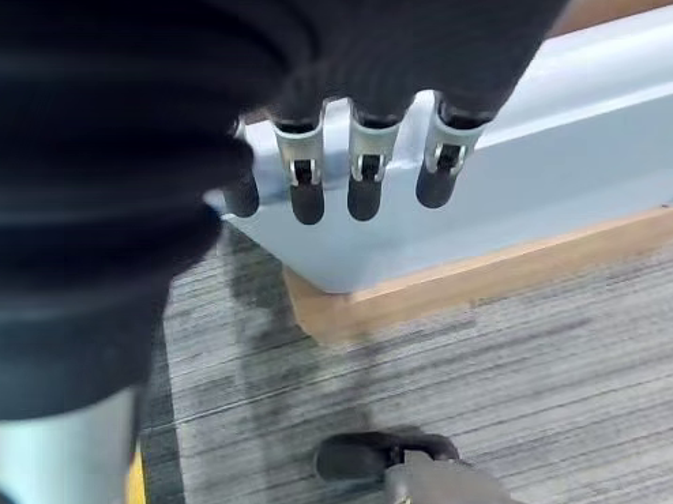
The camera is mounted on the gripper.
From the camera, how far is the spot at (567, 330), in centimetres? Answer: 56.5 cm.
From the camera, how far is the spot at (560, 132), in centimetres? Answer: 21.0 cm.
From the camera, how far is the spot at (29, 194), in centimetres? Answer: 5.4 cm.
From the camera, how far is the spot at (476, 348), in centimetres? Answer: 57.0 cm.
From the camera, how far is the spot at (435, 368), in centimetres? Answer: 56.9 cm.
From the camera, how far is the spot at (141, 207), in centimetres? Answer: 6.6 cm.
